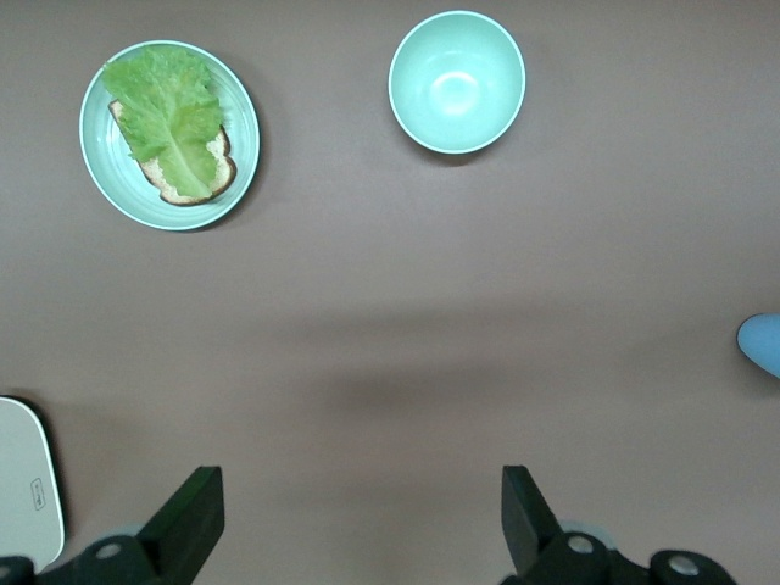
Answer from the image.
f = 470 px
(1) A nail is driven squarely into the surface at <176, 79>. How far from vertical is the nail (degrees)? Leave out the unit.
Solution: 11
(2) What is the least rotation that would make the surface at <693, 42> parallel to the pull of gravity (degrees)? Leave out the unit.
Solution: 90
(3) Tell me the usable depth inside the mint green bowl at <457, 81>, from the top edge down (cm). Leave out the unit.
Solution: 4
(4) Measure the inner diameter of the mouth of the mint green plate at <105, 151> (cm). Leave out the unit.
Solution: 19
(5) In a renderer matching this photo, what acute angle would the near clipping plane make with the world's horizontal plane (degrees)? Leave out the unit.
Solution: 9
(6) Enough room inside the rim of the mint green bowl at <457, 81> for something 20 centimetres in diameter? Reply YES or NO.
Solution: NO
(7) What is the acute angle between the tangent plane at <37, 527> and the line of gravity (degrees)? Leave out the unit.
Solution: 80
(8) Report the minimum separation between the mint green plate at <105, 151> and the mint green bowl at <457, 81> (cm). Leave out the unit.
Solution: 14
